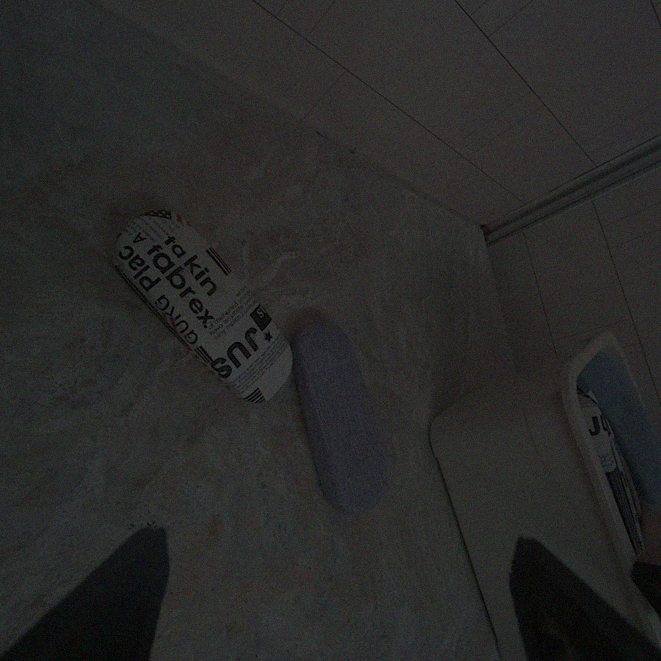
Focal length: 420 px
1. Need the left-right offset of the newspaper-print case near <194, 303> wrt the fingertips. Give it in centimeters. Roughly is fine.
11 cm to the left
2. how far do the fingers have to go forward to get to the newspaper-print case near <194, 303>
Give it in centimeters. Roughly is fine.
roughly 21 cm
